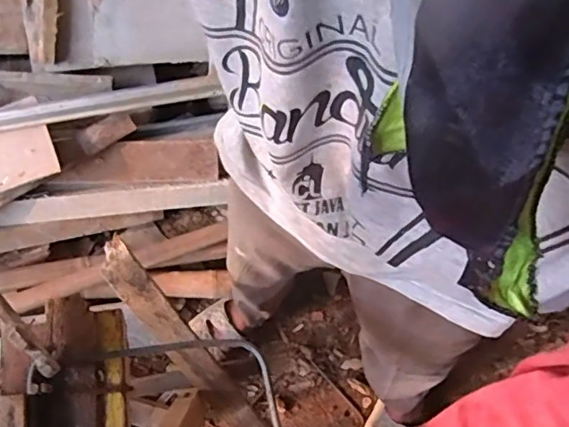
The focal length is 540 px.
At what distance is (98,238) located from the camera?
1322 mm

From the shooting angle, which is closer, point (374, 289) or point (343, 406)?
point (374, 289)

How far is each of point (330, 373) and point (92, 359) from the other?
969 millimetres

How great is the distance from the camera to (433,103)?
0.117 meters

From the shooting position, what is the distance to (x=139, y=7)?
1.254 meters

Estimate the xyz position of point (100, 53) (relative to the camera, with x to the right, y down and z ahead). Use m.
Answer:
(-0.454, -0.391, 1.292)

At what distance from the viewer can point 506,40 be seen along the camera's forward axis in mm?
109

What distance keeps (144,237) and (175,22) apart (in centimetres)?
52.6

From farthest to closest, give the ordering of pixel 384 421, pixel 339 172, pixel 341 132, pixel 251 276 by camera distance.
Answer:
pixel 384 421 → pixel 251 276 → pixel 339 172 → pixel 341 132

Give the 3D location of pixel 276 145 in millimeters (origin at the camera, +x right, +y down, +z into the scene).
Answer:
(-8, -44, 366)

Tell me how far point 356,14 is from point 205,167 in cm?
103.1

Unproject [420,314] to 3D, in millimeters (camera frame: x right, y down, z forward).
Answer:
(154, 121, 668)

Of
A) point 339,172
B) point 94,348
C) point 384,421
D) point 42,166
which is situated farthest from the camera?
point 384,421

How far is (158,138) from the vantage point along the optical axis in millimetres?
1257

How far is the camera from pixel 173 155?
125.6 cm

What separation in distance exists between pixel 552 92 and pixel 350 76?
205 mm

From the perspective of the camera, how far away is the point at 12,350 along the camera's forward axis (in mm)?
439

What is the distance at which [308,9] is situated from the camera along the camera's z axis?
0.268 m

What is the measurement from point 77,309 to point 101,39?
3.152 ft

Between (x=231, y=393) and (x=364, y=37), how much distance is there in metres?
0.818

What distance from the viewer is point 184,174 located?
1.264 m

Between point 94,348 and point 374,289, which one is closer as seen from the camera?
point 94,348

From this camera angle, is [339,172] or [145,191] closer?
[339,172]
